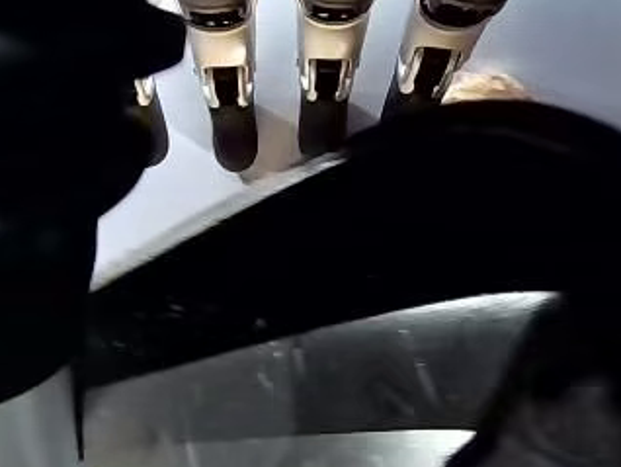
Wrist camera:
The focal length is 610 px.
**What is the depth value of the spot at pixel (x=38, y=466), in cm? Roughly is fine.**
About 7 cm.

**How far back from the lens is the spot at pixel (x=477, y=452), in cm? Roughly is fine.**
13 cm from the camera.

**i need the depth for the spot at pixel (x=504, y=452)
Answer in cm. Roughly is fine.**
The depth is 13 cm.

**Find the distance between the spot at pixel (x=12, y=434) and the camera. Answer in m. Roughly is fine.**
0.07 m, roughly.

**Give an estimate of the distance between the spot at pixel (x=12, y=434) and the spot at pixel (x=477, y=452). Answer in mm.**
It comes to 97 mm.

